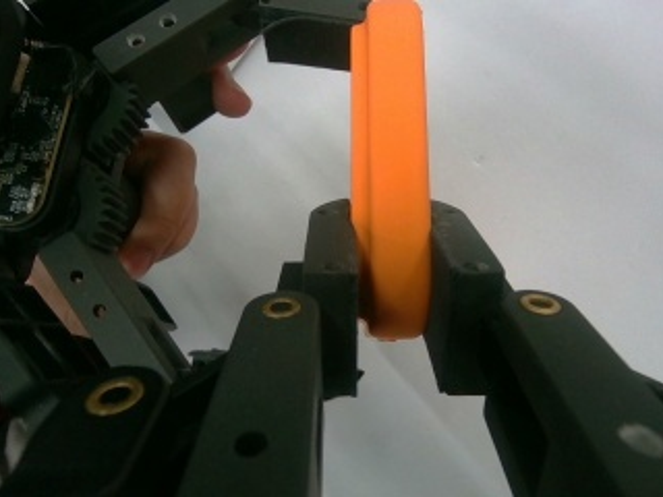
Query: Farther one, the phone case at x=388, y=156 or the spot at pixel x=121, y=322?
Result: The spot at pixel x=121, y=322
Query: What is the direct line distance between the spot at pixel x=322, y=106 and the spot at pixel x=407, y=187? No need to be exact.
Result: 0.23 m
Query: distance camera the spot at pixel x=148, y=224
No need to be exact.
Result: 0.17 m
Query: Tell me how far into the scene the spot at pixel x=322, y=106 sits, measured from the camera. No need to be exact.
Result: 0.29 m
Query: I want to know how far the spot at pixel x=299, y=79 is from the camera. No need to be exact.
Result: 0.30 m
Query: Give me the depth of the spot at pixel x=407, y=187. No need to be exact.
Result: 0.08 m
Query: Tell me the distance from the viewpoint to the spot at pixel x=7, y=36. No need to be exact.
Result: 0.12 m
